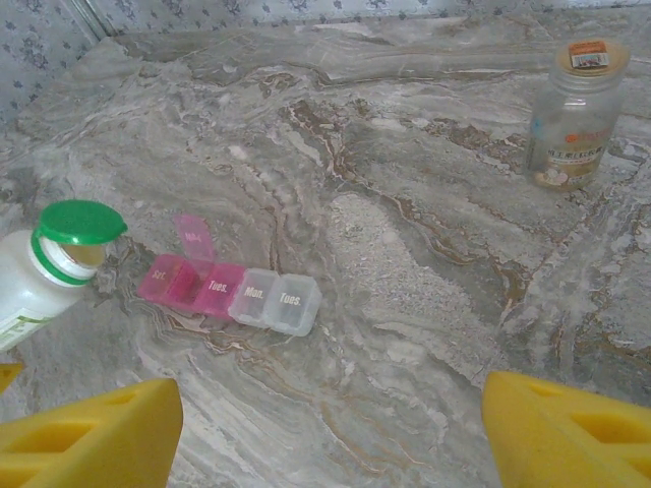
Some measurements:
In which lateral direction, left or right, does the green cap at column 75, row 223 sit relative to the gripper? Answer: left
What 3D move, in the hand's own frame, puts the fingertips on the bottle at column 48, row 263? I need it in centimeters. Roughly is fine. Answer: left 14 centimeters / down 2 centimeters / forward 10 centimeters
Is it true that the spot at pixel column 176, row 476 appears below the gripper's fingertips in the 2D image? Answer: yes
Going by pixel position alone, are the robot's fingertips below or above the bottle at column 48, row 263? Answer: below
